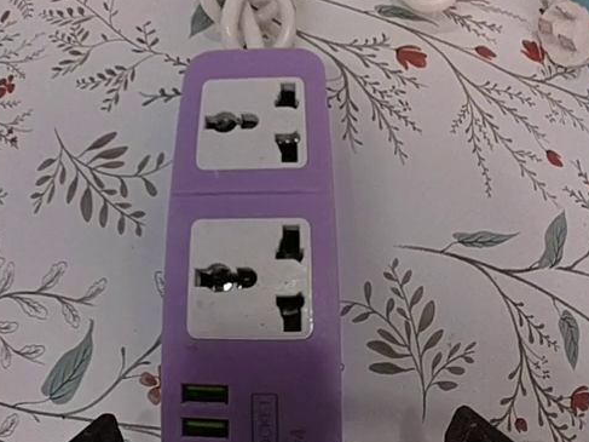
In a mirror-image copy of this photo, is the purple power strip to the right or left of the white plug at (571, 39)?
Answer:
Right.
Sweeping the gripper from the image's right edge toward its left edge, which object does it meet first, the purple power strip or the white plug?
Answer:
The white plug.
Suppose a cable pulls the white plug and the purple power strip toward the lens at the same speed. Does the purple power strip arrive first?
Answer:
Yes.
